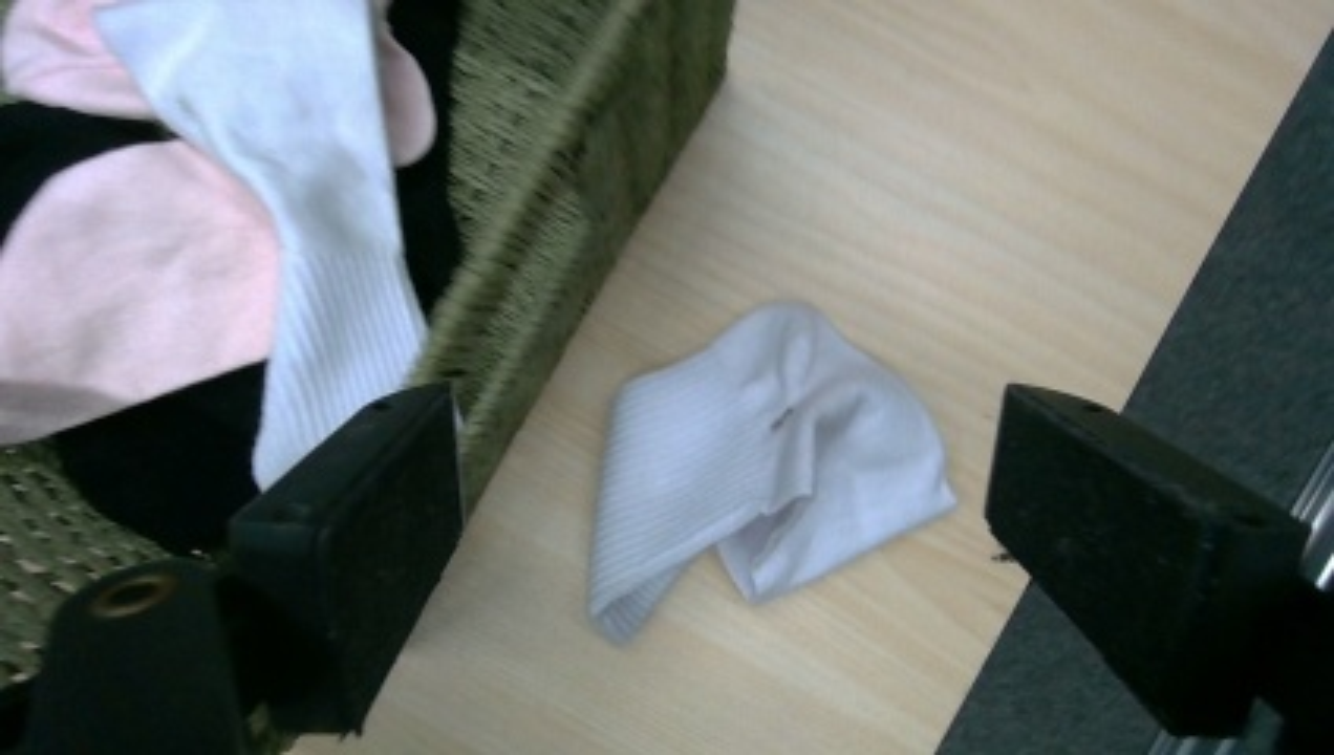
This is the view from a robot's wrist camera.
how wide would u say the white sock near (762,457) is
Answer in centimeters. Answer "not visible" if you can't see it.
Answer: 12.2
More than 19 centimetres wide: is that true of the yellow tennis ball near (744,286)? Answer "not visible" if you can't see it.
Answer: not visible
